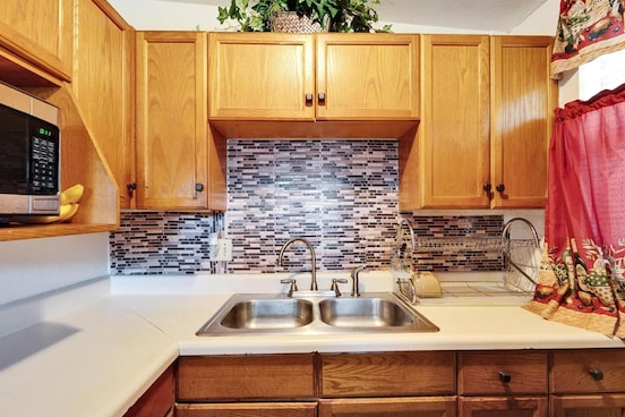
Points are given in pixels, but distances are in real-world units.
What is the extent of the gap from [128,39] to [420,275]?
170cm

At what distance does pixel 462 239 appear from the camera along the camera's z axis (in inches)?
66.4

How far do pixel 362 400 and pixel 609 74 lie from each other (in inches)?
62.0

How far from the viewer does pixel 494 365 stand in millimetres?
1039

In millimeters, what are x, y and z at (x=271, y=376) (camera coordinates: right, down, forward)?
(-139, 568, 1025)

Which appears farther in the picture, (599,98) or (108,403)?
(599,98)

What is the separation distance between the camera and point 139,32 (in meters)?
1.36

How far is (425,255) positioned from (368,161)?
23.9 inches

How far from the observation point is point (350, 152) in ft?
5.56

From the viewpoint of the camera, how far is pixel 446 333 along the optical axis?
3.45 ft

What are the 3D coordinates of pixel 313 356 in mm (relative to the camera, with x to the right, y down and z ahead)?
(2, 505, 1035)

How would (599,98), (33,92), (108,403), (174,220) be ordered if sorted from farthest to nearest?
(174,220), (599,98), (33,92), (108,403)

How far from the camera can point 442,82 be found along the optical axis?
4.56 feet

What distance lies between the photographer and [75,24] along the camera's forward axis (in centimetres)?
102

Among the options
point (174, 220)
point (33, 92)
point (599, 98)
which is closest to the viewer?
point (33, 92)

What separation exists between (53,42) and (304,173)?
1.09 m

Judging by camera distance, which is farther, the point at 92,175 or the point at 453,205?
the point at 453,205

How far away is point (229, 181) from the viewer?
1678mm

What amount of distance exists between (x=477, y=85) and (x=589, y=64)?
43cm

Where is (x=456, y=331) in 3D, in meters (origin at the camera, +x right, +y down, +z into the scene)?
(0.51, 0.44, 1.07)

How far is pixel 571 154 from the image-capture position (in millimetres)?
1255

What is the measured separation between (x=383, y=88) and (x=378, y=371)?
1.15 metres
